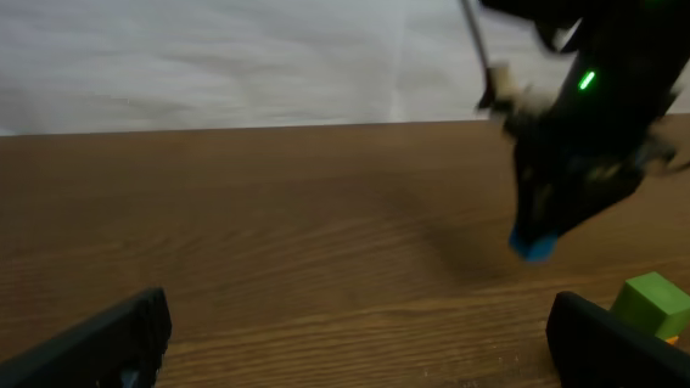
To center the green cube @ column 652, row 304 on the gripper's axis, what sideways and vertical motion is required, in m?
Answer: right by 0.161 m; down by 0.090 m
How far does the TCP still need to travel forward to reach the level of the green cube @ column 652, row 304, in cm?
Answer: 10.2 cm
